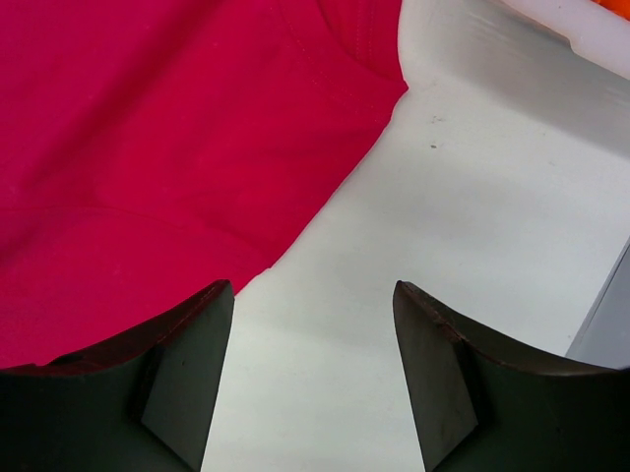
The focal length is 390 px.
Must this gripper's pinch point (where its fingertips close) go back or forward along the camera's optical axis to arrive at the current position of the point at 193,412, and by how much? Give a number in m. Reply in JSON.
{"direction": "back", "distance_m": 0.047}

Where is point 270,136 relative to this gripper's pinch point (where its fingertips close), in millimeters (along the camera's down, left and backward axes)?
(-82, 26, -92)

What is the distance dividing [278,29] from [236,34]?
0.024 meters

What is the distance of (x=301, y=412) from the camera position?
1.001 ft

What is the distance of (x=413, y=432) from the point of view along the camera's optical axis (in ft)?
1.057

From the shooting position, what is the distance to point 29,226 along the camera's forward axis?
0.784 ft

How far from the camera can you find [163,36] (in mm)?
216

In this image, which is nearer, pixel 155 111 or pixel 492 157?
pixel 155 111

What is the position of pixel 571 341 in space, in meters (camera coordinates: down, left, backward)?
(0.087, -0.211, -0.311)

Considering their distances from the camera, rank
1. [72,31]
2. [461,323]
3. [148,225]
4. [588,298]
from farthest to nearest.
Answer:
1. [588,298]
2. [148,225]
3. [72,31]
4. [461,323]

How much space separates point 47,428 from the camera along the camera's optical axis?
5.3cm

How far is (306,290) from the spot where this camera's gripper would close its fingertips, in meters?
0.128

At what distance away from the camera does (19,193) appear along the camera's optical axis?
0.228 meters

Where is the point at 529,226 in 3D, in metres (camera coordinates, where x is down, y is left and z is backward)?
(-0.006, -0.157, -0.278)

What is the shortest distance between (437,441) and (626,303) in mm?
305

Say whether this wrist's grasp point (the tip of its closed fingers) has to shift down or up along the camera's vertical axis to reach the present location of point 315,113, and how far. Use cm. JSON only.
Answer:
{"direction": "up", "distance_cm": 9.5}

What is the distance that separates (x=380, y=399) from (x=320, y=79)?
24.4 centimetres

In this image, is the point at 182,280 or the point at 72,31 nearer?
the point at 72,31

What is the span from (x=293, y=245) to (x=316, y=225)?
2.0cm

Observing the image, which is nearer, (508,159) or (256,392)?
(508,159)

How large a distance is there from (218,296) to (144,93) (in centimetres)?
15.8

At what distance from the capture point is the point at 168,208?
247mm

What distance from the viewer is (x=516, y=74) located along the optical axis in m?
0.246

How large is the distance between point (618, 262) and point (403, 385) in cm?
19.1

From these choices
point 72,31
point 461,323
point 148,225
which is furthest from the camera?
point 148,225

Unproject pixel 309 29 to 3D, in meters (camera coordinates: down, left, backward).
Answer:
(-0.119, 0.001, -0.224)

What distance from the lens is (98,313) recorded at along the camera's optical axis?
0.263 m
